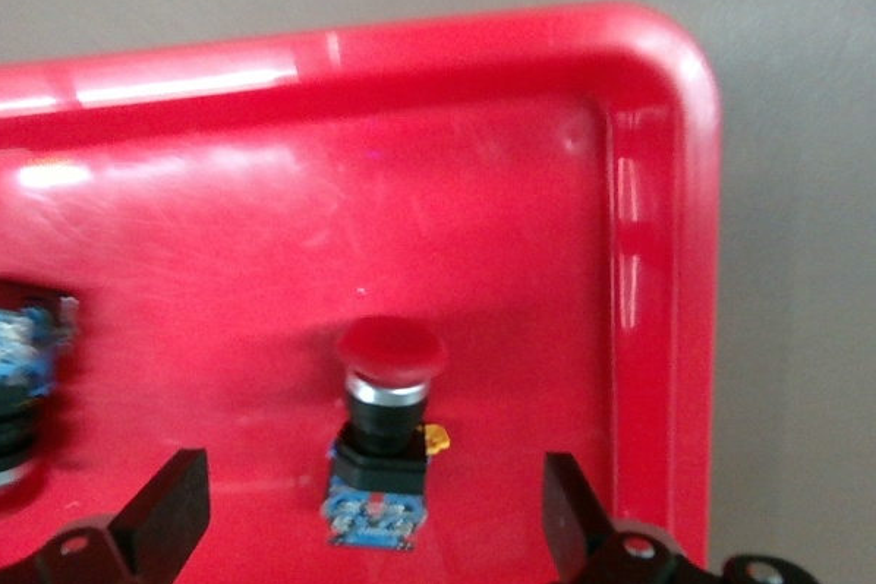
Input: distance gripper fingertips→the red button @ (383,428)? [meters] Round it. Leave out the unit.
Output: 0.03
